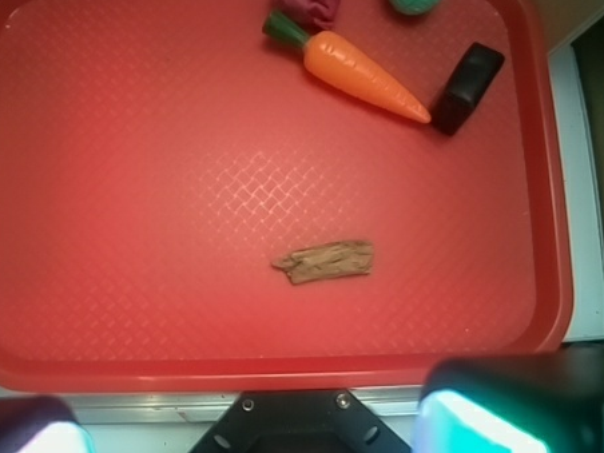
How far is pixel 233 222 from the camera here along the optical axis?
29.3 centimetres

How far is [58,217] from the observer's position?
28.1cm

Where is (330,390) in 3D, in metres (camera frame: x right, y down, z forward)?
(0.018, 0.099, 0.261)

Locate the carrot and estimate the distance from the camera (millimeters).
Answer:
[358, 75], 300 millimeters

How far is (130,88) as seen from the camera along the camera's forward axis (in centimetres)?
30.2

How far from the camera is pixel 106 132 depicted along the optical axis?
294 millimetres

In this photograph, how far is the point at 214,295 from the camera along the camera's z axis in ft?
0.93

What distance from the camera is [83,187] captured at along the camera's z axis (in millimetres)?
286

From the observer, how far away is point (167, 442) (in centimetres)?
26.6

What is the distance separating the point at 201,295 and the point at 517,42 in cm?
29.0

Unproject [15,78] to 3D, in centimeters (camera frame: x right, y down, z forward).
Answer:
(-20.1, -10.7, 29.4)

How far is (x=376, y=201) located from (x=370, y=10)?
14.2 centimetres

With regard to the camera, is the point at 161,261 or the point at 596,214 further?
the point at 596,214

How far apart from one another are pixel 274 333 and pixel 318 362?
3.4 cm

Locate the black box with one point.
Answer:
(468, 87)

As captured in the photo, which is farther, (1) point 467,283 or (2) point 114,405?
(1) point 467,283

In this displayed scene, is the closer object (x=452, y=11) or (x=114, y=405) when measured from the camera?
(x=114, y=405)

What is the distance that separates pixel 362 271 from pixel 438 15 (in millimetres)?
201

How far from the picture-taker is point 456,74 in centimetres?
28.1
